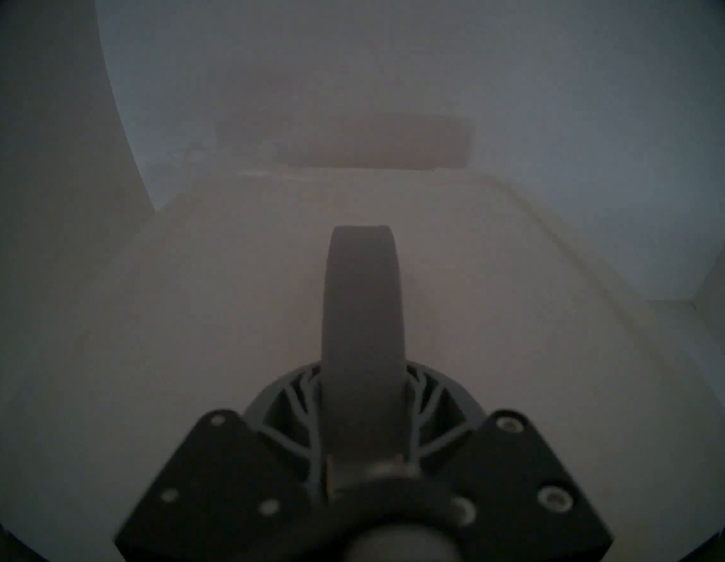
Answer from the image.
<question>distance camera the spot at pixel <552, 113>
Roughly is fine. Don't use digits.</question>
<answer>Thirteen inches.</answer>
<question>Guess how far the spot at pixel <104, 211> is from the lens. Roughly is fine. Don't use digits.</question>
<answer>Fifteen inches.</answer>
<question>Need depth of the spot at pixel <125, 38> from the camera. Roughly is fine. Don't use digits.</question>
<answer>Twelve inches.</answer>
<question>What's the difference between how far the spot at pixel <357, 135> is and how far the spot at pixel <409, 7> is from the camera? Roughly is fine. Don't use digits.</question>
<answer>Four inches.</answer>
<question>How distant is the spot at pixel <409, 7> from the spot at pixel <502, 1>? Roughly is fine. Don't use digits.</question>
<answer>Four inches.</answer>
<question>Work out how far the spot at pixel <502, 1> is from the camera's viewpoint. Roughly is fine. Don't use digits.</question>
<answer>Ten inches.</answer>
<question>Give me the depth of the spot at pixel <546, 133>. Roughly is fine. Don't use digits.</question>
<answer>Thirteen inches.</answer>
